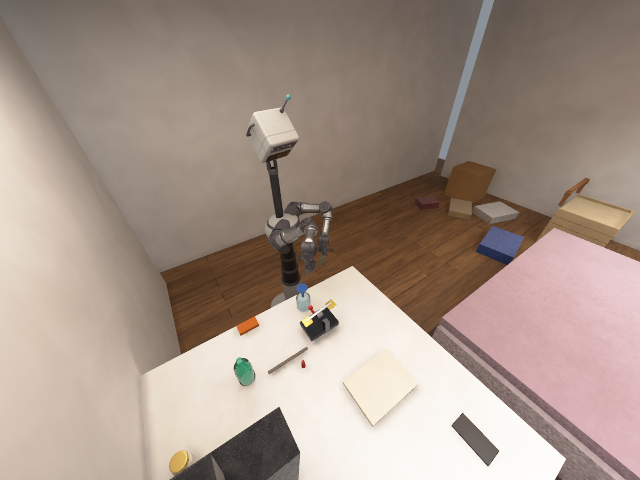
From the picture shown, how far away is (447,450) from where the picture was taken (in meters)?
0.929

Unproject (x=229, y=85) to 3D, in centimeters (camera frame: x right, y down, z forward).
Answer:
(-85.3, -145.6, 227.0)

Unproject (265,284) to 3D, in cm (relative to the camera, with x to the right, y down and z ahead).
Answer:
(-60.2, 49.2, 266.0)

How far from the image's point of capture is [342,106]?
3.047 meters

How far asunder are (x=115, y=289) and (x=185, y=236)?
1568 millimetres

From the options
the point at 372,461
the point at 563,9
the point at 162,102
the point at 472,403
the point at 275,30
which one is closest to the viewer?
the point at 372,461

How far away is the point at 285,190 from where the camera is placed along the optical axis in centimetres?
321.6

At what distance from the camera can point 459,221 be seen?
353.9cm

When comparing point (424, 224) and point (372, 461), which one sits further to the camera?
point (424, 224)

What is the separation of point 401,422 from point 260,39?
3013 mm

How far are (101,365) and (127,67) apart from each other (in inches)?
83.97

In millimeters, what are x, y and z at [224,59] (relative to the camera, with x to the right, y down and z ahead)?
(-853, -1612, 2151)

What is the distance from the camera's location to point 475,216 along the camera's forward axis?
3634 mm

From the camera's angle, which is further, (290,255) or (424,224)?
(424,224)

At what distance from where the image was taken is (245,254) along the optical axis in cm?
305.8

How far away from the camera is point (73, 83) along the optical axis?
174.1cm

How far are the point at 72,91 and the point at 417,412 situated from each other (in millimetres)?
2963

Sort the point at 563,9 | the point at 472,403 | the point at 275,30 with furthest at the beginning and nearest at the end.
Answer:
the point at 563,9 → the point at 275,30 → the point at 472,403

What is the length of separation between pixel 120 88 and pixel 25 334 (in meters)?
2.059

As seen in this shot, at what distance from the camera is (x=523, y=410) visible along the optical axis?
4.274ft

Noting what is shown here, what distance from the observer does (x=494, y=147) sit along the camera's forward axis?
3.861m

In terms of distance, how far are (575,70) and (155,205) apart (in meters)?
5.037

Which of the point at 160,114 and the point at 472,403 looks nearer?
the point at 472,403
